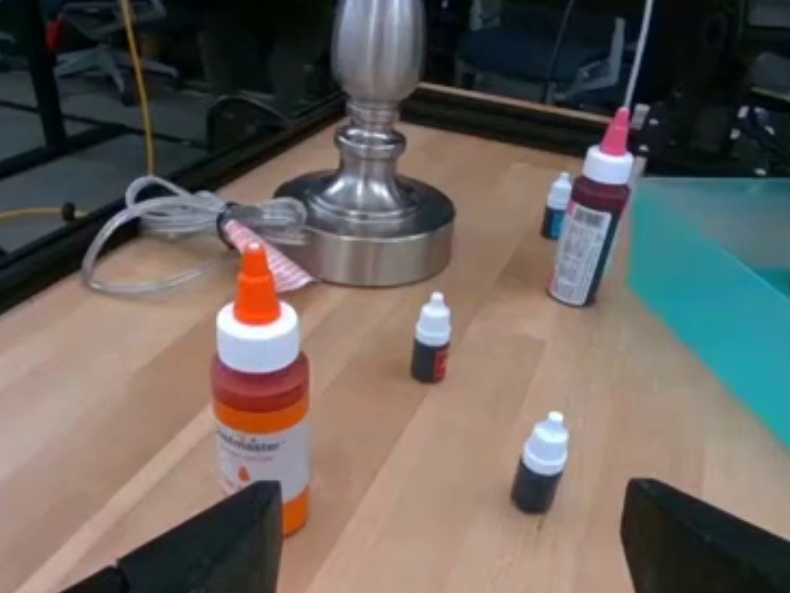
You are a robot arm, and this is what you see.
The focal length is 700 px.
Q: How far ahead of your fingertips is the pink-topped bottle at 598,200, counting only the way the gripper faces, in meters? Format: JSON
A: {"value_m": 0.330}
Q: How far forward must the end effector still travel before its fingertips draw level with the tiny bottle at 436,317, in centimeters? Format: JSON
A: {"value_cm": 25.3}
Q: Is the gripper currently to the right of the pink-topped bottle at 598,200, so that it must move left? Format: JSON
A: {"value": false}
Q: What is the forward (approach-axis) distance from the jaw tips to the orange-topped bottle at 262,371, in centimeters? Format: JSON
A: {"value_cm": 12.7}
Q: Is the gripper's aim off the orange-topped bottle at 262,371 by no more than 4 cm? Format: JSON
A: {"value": false}
